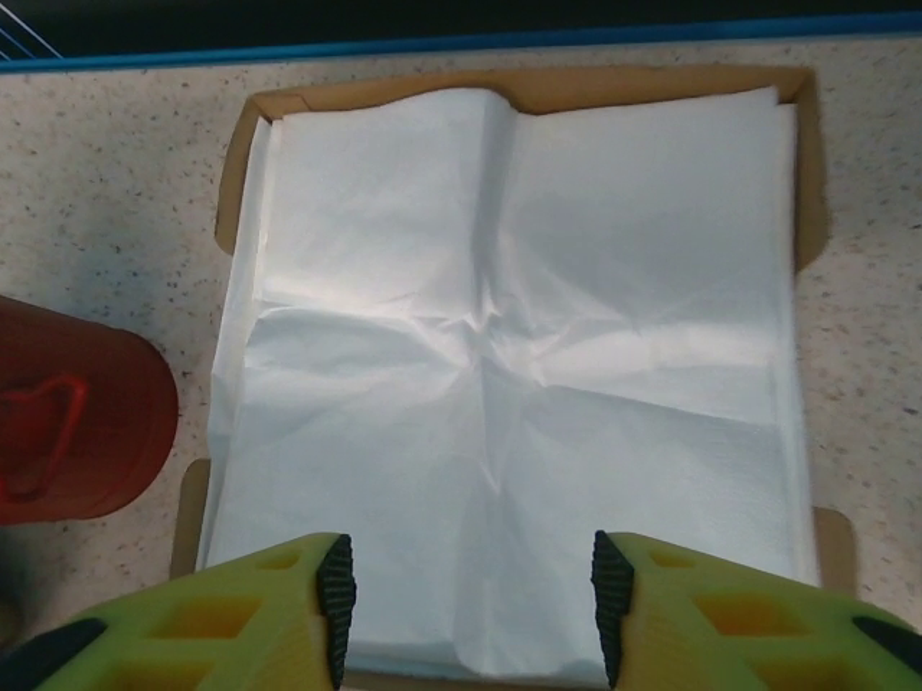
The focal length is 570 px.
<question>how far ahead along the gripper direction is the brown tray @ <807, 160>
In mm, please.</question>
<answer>131 millimetres forward.</answer>
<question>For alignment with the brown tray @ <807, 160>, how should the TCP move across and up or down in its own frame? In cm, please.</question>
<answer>It's 11.5 centimetres to the right and 4.7 centimetres up in the gripper's frame.</answer>
